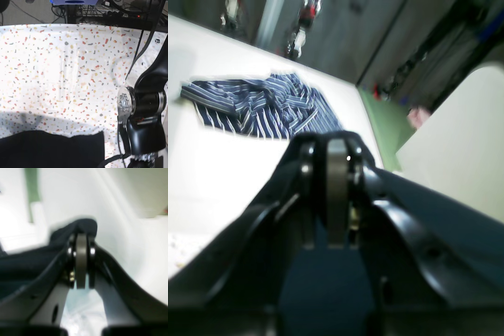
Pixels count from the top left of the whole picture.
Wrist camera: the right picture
Say how far the navy shirt at pixel (262, 107) is from point (392, 144).
Options: 53 cm | 76 cm
Answer: 53 cm
Say how far point (407, 254) is from point (284, 60).
Options: 57 cm | 84 cm | 124 cm
Answer: 124 cm
Say how far point (473, 133) is from point (390, 132).
Options: 20 cm | 40 cm | 162 cm | 81 cm
Answer: 40 cm
Say how far point (205, 183) is from point (173, 179).
Options: 13 cm | 7 cm
Answer: 7 cm
From where the camera sits, does point (284, 60) lie nearer than the navy shirt at pixel (262, 107)?
Options: Yes | No
Answer: No
How far off is point (473, 133) from whoever took this picture?
Options: 128 cm | 76 cm
Answer: 76 cm
Do you think point (390, 132) or point (173, 179) is closer to the camera?
Options: point (390, 132) | point (173, 179)
Answer: point (173, 179)
between point (392, 144) and point (407, 254) which is further from camera
Options: point (392, 144) | point (407, 254)
Answer: point (392, 144)
